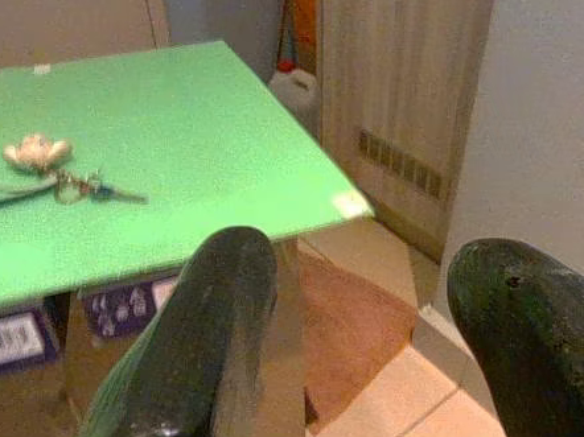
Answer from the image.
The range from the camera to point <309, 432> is 83.5 centimeters.
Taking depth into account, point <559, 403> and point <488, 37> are 64.4 centimeters apart.
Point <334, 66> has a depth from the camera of 107.7 centimeters.
